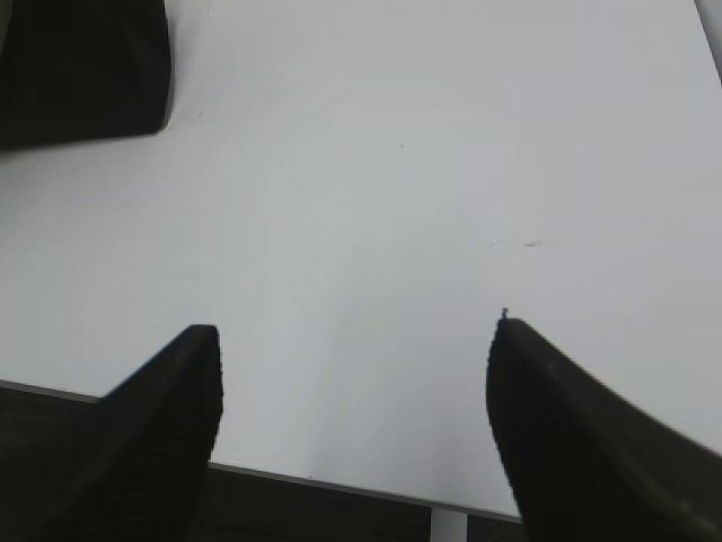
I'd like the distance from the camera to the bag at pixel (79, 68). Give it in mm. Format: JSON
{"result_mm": 387}
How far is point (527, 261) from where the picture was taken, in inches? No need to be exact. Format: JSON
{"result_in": 16}
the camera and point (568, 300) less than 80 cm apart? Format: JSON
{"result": true}
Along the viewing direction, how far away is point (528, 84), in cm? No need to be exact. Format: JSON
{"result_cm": 50}
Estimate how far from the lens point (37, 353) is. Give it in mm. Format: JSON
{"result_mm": 346}
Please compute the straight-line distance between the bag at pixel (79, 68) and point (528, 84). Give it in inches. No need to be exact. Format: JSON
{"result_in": 14}
